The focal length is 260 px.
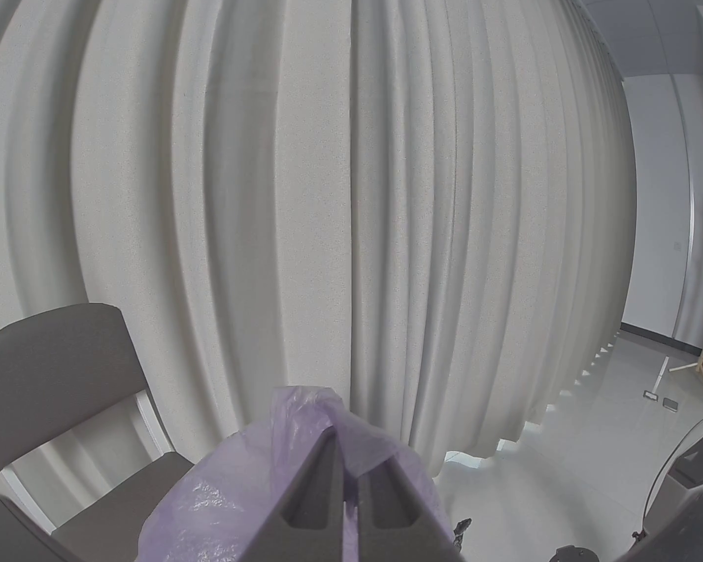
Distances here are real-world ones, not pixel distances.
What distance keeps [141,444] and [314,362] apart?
1.632 feet

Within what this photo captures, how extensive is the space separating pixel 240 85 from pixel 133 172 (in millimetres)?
212

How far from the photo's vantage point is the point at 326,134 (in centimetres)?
37.9

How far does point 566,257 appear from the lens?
751 millimetres

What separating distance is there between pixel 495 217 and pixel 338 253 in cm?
50.5

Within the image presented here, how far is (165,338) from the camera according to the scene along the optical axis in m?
0.374

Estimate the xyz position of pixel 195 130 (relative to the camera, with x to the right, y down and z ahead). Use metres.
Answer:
(-0.206, -0.204, 0.280)

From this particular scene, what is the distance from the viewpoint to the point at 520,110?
576 millimetres

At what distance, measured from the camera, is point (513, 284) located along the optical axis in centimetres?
70.1

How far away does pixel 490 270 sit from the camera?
2.272ft

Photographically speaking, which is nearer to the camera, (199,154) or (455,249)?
(199,154)

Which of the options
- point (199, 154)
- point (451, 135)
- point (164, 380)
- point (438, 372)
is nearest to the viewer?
point (199, 154)

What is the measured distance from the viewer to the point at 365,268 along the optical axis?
46.7 cm

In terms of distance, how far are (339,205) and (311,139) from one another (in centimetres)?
12.2

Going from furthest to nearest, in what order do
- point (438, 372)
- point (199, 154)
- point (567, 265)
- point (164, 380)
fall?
point (567, 265), point (438, 372), point (164, 380), point (199, 154)

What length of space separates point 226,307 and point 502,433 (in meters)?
1.105

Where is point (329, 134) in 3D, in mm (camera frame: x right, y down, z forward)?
(-34, -235, 378)

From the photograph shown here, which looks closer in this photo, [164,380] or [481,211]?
[164,380]

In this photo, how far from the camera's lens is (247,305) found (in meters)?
0.379

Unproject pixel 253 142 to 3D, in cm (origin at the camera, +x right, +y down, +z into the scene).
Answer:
(-15.0, -21.8, 35.8)

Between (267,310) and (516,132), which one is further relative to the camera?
(516,132)

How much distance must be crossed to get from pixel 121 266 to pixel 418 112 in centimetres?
59.2

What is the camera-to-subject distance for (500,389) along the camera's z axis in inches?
30.35
